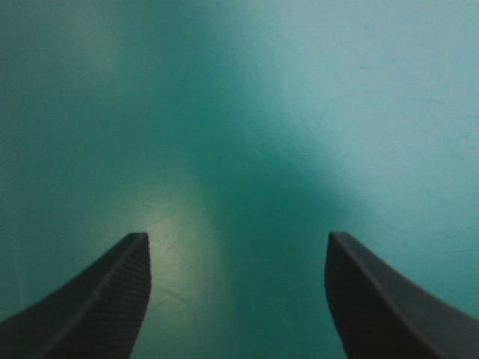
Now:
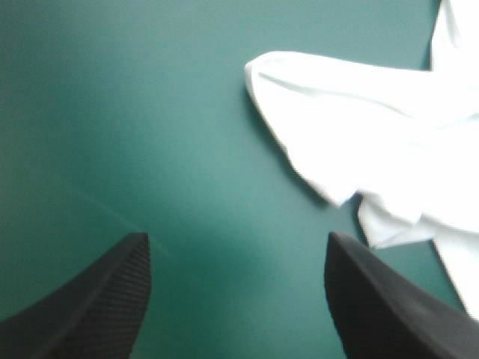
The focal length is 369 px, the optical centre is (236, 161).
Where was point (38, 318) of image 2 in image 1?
on the gripper
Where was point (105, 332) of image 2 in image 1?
on the gripper
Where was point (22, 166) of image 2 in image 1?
out of view
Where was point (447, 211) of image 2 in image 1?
out of view
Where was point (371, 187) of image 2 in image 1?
out of view
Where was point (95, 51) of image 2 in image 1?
out of view
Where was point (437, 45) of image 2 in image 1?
out of view
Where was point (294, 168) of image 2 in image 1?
out of view
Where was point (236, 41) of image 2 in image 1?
out of view
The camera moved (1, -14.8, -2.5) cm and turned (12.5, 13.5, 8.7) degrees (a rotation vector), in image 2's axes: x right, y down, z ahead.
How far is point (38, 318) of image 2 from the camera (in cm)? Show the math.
In image 1: it moves with the camera, so can't triangulate
Estimated depth ≈ 7.1 cm
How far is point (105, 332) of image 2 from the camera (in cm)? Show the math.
In image 1: it moves with the camera, so can't triangulate
Estimated depth ≈ 8.4 cm
